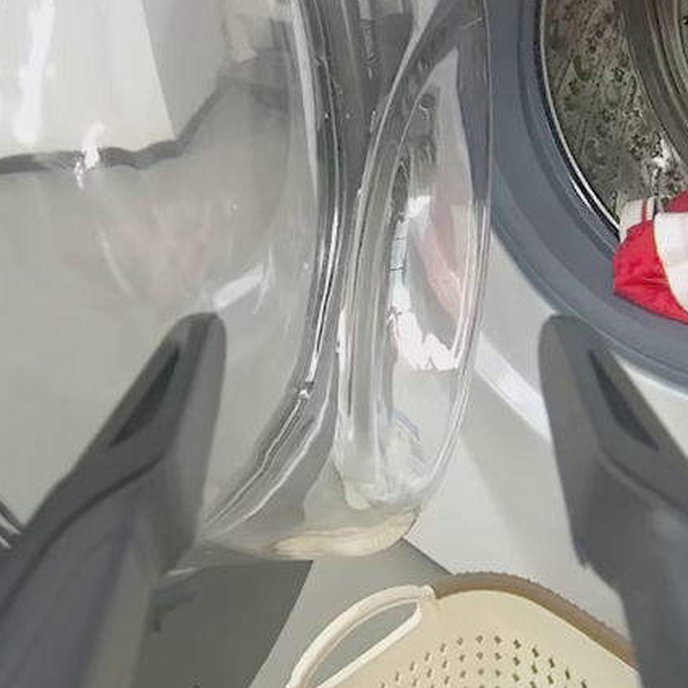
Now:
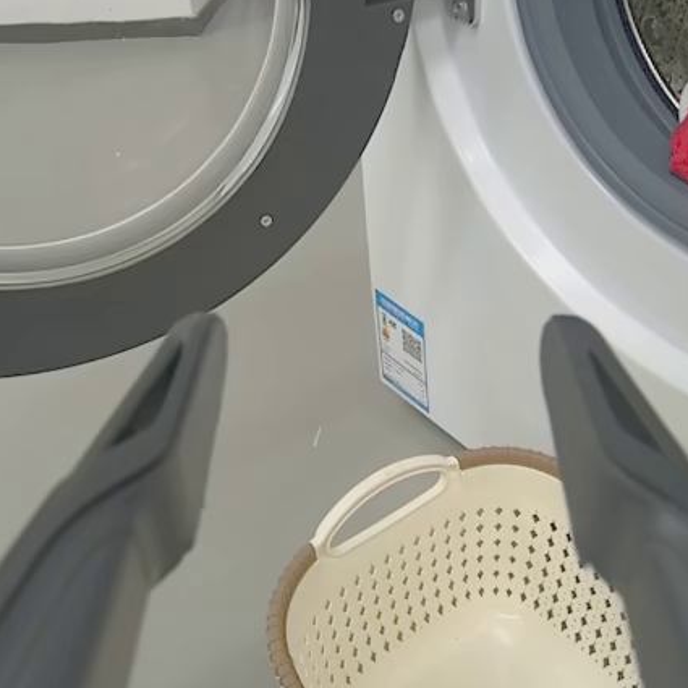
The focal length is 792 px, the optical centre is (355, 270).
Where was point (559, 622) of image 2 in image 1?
out of view
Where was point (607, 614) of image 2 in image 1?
out of view
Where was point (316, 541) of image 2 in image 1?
[292, 685]
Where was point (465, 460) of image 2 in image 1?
[441, 588]
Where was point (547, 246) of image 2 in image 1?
[507, 366]
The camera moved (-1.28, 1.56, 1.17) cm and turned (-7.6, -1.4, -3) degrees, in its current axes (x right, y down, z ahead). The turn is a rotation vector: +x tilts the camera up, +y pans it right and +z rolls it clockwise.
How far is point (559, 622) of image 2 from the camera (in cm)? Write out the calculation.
In image 1: out of view, so can't triangulate
Estimated depth ≈ 55.6 cm
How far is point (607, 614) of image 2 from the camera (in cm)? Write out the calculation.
In image 1: out of view, so can't triangulate
Estimated depth ≈ 52.1 cm
